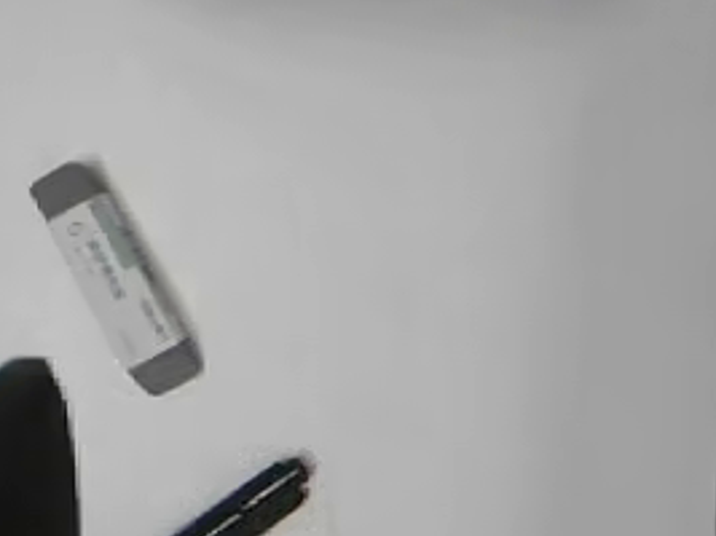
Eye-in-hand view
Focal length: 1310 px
(1) which one is more distant the spot at (379,483) or the spot at (68,481)
Solution: spot at (379,483)
(2) Could you estimate how far the spot at (194,411) is from the camera? Give it in centimetres. Number only.
Solution: 35.7
(3) camera to the spot at (400,400) distance pls
Give it in centimetres. Number only.
Solution: 35.3
(4) Could you estimate how far the spot at (610,213) is from the camera? Give it in centimetres. Number only.
Solution: 34.3
(5) The spot at (138,49) and the spot at (400,400): distance? Give it in centimetres. Number only.
Solution: 11.6
(6) Next, the distance between the spot at (610,213) and the spot at (347,336). Give it in centimetres. Number only.
Solution: 7.7
(7) What is the direct line distance between the spot at (194,411) and the spot at (379,483)? Give it in centimetres. Number only.
Solution: 5.3
